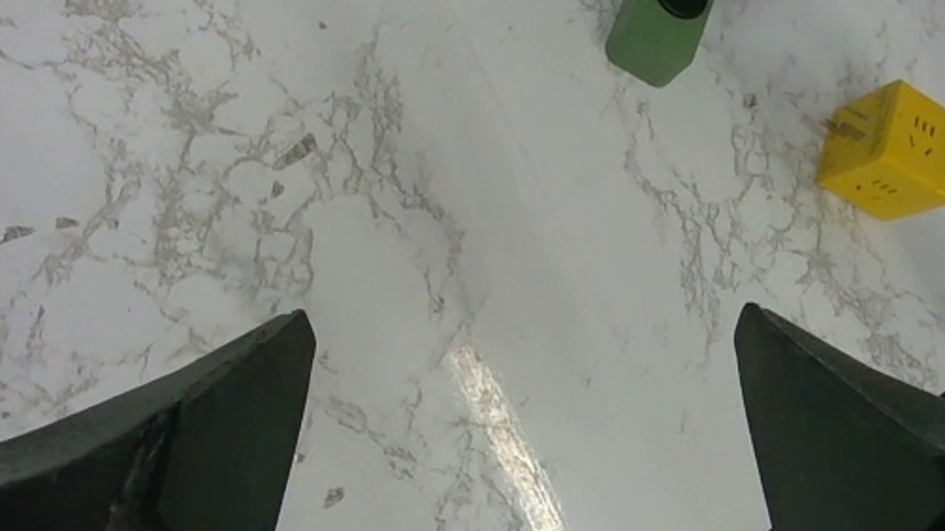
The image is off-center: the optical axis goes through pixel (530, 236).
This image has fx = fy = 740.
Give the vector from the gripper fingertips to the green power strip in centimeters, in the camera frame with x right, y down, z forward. [7.4, -13.3, 27.5]
